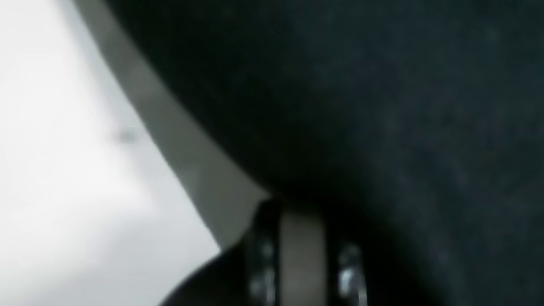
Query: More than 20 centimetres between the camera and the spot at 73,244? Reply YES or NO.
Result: NO
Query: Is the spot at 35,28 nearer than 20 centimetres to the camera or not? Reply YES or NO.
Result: YES
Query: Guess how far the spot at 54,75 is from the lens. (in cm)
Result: 10.8
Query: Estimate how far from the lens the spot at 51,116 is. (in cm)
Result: 10.7
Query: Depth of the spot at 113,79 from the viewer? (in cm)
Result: 11.0
